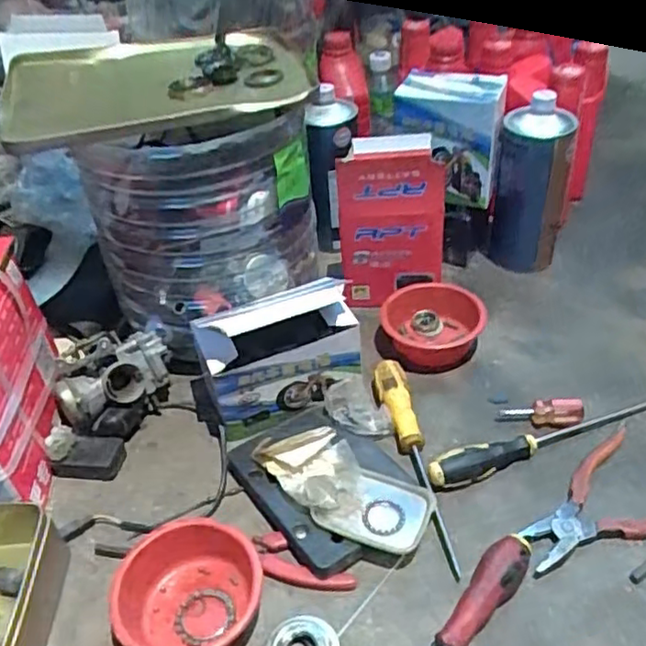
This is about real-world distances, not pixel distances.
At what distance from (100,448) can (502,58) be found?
768 mm

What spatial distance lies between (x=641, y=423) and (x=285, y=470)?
368mm

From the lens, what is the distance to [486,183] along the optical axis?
0.829 meters

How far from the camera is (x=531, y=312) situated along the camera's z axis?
2.658ft

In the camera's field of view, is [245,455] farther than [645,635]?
Yes

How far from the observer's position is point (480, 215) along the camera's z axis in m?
0.879

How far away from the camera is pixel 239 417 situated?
67.7 centimetres

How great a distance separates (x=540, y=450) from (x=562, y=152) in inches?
14.53

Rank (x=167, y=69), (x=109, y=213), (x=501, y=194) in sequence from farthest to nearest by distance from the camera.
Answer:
(x=501, y=194)
(x=167, y=69)
(x=109, y=213)

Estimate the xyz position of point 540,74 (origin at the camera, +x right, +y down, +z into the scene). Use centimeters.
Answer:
(32.8, -37.5, 98.7)

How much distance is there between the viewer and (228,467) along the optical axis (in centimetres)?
64.8

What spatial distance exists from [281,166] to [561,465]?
0.402 m

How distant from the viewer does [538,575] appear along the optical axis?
21.61 inches

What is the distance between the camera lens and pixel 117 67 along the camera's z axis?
2.521 ft

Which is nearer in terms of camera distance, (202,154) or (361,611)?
(361,611)

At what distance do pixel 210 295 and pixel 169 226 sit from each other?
87 mm

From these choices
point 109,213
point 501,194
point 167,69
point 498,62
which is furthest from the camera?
point 498,62

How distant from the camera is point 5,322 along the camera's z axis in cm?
61.8

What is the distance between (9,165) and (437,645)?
0.811m

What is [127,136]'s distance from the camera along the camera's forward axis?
0.612 m

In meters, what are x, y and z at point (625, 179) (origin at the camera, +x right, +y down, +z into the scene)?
(0.505, -0.240, 1.091)

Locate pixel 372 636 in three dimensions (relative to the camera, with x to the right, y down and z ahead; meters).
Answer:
(0.039, 0.252, 0.525)

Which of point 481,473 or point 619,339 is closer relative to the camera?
point 481,473
